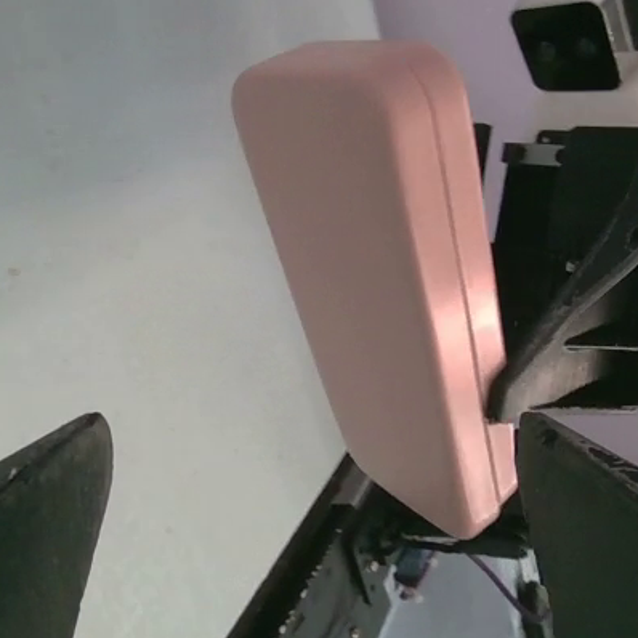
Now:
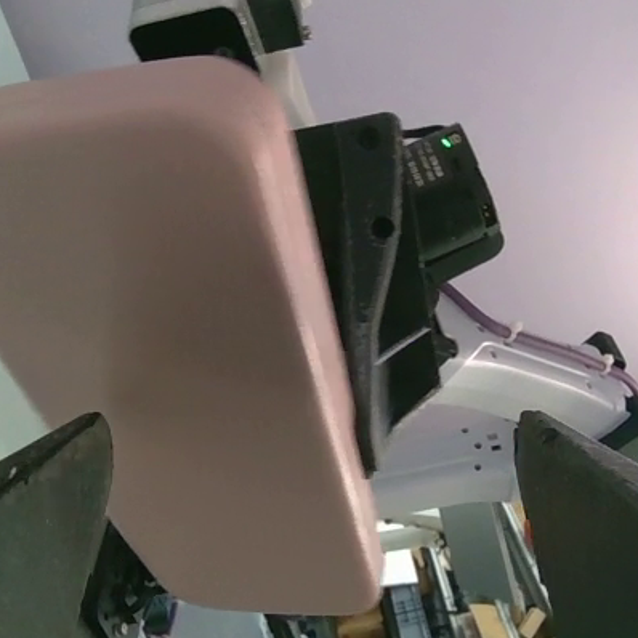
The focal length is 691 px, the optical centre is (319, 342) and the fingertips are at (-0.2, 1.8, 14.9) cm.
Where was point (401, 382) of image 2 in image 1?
[620, 381]
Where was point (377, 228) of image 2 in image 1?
out of view
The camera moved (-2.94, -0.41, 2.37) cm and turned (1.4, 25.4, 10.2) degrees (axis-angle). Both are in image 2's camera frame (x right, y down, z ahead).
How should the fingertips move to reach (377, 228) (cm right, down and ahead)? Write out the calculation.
Same point in image 1: out of view, so can't triangulate
Estimated depth ≈ 22.9 cm
Right of the camera = (x - centre x) · depth / focal length = (377 - 319) · 22.9 / 691 = 1.9 cm
Down from the camera = (y - centre y) · depth / focal length = (228 - 342) · 22.9 / 691 = -3.8 cm
From the fingertips = (right, down, depth) - fingertips = (1.9, -3.8, 22.9) - (-0.2, 1.8, 14.9) = (2.1, -5.6, 8.0) cm
Is that point where the fingertips would close? no
